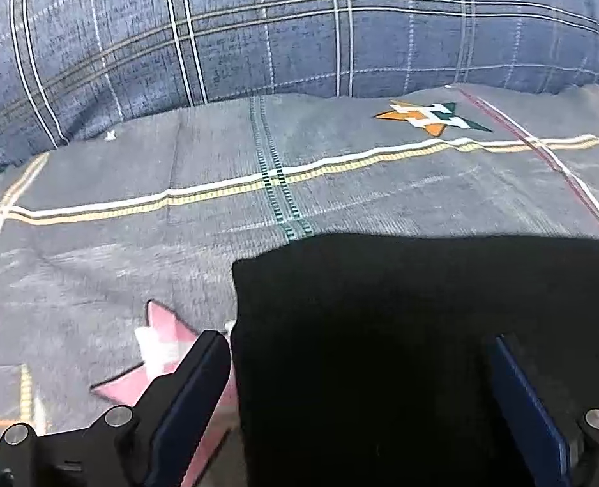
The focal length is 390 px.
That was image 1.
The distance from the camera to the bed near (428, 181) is 0.267 metres.
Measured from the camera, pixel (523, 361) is 0.089 metres away.
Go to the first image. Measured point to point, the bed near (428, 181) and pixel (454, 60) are 0.244 metres apart.
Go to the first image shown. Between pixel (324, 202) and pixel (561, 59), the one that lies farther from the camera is pixel (561, 59).
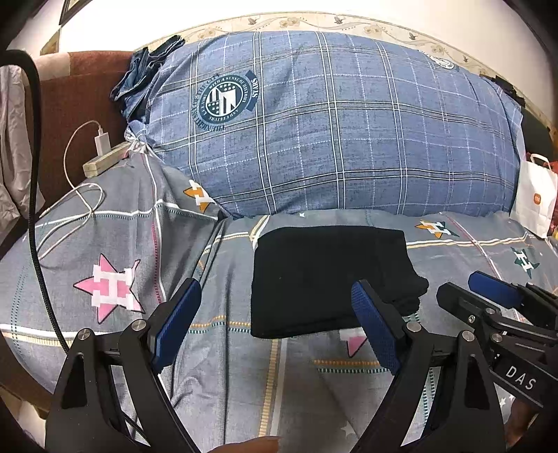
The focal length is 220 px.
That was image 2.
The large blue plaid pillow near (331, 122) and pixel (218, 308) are 0.408 metres apart.
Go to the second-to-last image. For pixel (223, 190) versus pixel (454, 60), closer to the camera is pixel (223, 190).
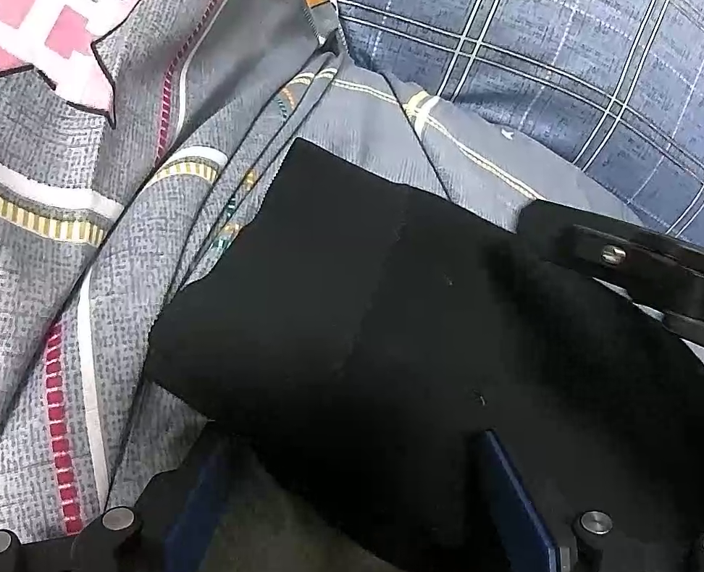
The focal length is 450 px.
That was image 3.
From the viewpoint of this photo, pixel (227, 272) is 0.130 metres away.
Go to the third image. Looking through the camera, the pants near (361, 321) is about 0.133 metres away.
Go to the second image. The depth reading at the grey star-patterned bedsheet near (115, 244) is 0.251 metres.
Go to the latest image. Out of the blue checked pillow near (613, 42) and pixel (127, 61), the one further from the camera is the blue checked pillow near (613, 42).
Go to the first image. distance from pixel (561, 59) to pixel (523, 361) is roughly 0.551 metres
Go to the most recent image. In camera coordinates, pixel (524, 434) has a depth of 0.131 metres.
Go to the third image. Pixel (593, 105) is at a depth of 0.366 metres.
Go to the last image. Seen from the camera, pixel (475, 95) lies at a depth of 0.388 metres.
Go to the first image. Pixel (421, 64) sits 0.406 metres from the camera.
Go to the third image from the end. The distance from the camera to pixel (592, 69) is 0.454 metres.
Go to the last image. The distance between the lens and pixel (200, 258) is 0.152 metres.
